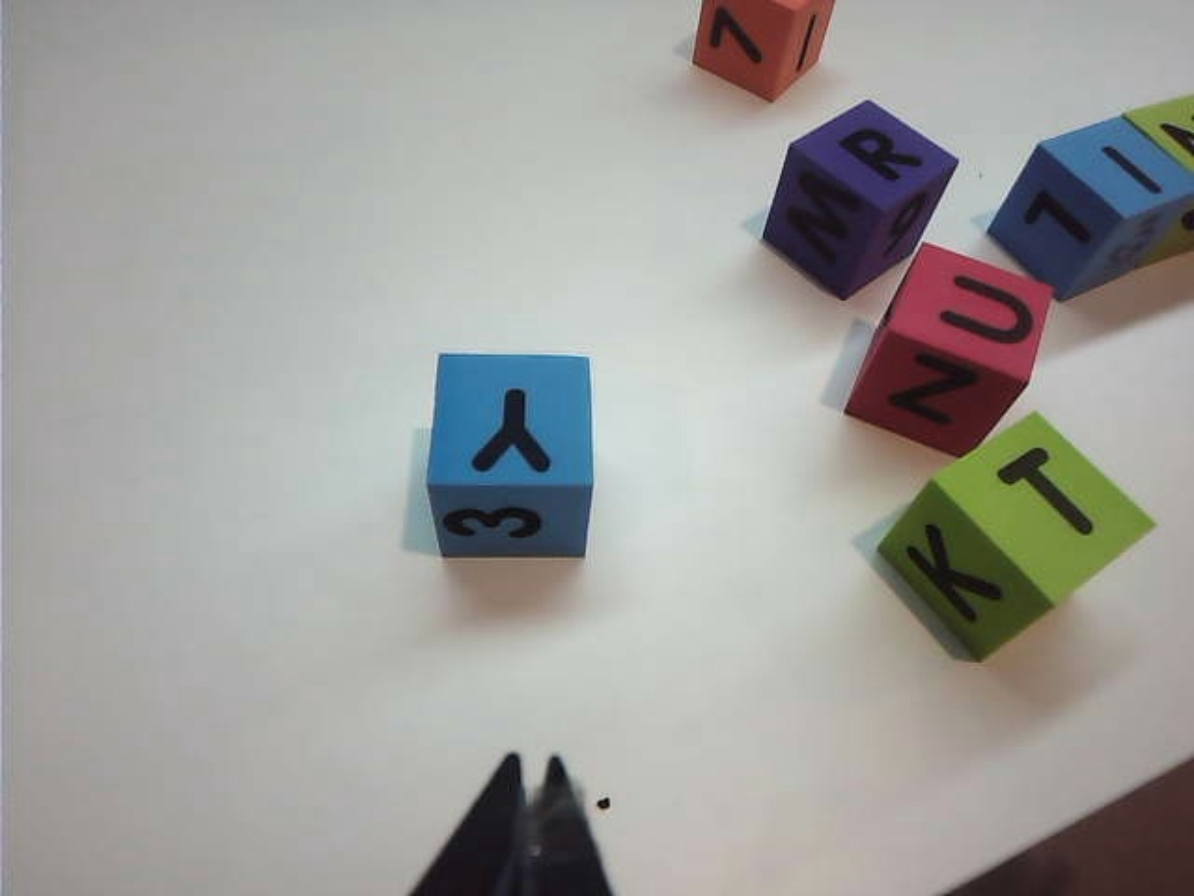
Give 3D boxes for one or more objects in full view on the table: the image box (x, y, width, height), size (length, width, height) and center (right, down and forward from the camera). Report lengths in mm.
blue letter cube: [427, 355, 166, 201], [51, 49, 51], [-28, 6, 286] mm
green letter cube: [879, 414, 274, 245], [53, 50, 50], [135, 31, 282] mm

